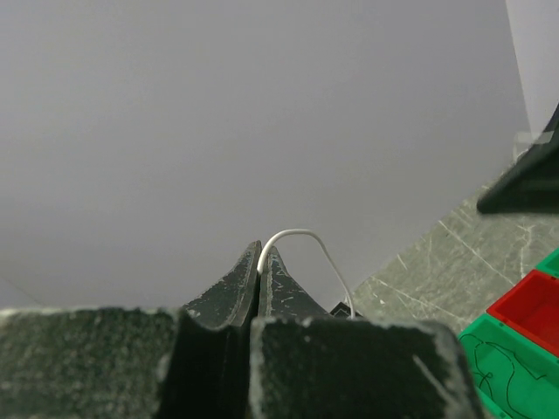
Could you estimate how far the spot at column 167, row 113 is from the camera in cm? Number only. Answer: 62.3
Tell me which of the spot at column 493, row 66 and the spot at column 257, row 148 sits nearer to the lens. Answer: spot at column 257, row 148
Depth reading at the spot at column 378, row 14 in cm? Number only. Answer: 69.8
If I'm looking through this camera, how far away is the spot at column 305, row 24 in cm? Number only. Answer: 65.6
Which is closer to where the photo was taken from, the spot at column 60, row 209 or the spot at column 371, row 288? Answer: spot at column 60, row 209
If you measured straight from the spot at column 257, row 148 to the spot at column 378, row 14 with a ruler, what would you get in cm? Number only. Answer: 37.4
